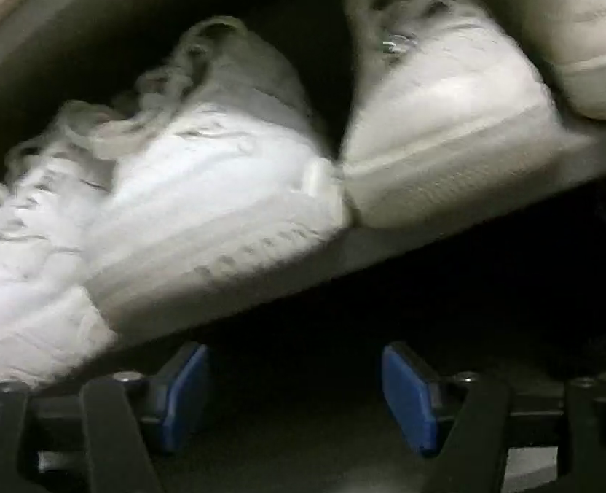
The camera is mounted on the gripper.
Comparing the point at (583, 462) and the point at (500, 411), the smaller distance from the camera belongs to the point at (583, 462).
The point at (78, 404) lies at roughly nine centimetres from the camera.
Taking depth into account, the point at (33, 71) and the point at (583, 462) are thirty-one centimetres apart.
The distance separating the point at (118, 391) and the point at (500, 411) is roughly seven centimetres.
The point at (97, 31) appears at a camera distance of twenty-six centimetres.
